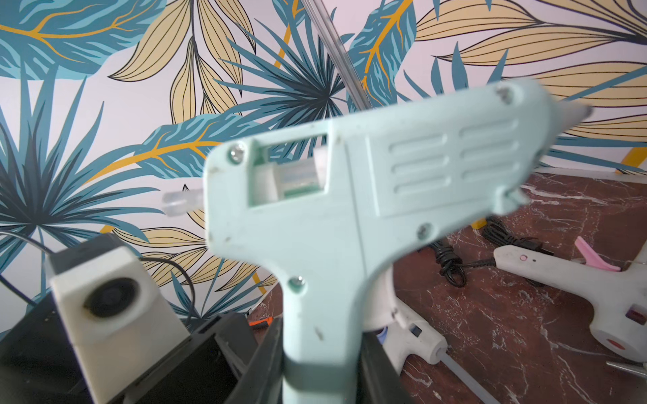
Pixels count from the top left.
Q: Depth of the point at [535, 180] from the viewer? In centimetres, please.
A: 41.5 centimetres
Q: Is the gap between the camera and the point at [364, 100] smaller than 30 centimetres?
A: no
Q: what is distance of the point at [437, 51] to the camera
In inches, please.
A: 17.9 inches
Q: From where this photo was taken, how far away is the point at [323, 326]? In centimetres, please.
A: 6.6 centimetres
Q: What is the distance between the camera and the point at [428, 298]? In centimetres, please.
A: 38.6 centimetres
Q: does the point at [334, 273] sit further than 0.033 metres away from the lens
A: yes
